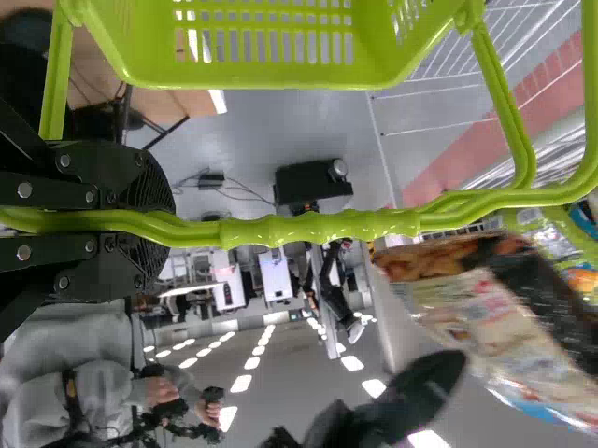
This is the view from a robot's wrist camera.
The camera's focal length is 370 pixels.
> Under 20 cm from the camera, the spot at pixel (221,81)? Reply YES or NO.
NO
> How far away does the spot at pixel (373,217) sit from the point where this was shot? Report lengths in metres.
0.173 m
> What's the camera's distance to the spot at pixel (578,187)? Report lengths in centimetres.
17.2 cm
